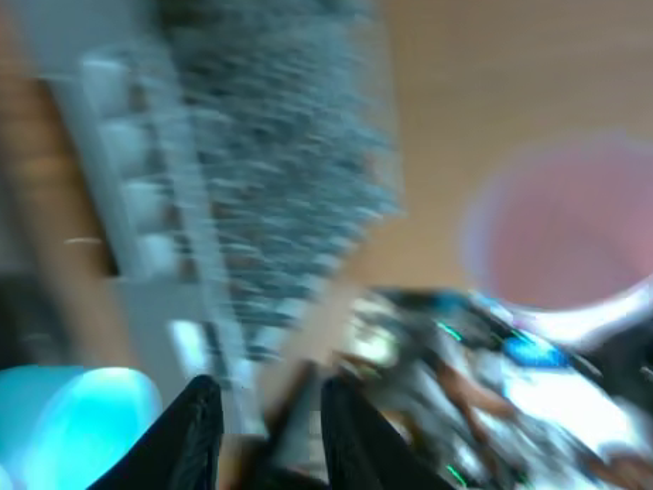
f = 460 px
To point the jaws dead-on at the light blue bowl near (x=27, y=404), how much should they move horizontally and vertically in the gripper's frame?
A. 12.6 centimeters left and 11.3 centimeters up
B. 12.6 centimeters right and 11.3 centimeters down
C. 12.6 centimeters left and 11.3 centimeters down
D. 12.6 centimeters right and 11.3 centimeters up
C
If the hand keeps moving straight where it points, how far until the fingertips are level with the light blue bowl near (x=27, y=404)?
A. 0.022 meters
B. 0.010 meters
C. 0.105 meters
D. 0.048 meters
C
